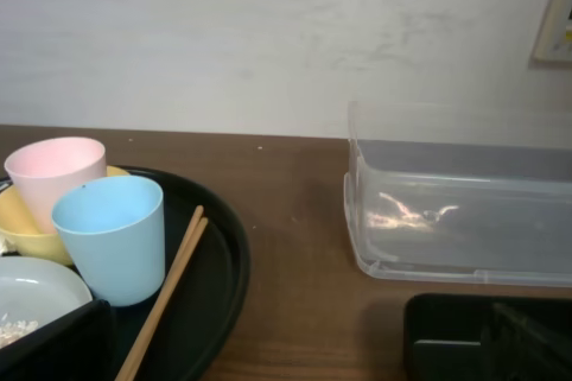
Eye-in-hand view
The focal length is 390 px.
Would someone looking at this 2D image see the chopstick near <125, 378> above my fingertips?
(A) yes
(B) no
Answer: (B)
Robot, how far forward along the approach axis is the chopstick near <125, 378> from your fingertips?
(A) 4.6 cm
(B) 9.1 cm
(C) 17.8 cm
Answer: (B)
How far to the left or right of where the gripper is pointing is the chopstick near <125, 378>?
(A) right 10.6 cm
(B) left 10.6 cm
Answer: (B)
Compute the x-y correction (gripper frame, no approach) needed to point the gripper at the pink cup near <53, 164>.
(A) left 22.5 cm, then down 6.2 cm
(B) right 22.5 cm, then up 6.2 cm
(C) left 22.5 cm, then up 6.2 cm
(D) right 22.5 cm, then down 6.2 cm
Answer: (A)
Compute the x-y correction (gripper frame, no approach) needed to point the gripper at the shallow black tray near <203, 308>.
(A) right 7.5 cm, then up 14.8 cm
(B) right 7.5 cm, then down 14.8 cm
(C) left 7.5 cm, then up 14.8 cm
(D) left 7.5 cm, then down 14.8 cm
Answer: (D)
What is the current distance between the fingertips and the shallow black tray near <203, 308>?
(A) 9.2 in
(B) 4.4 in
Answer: (A)
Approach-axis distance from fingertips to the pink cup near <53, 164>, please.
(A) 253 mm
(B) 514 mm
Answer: (A)
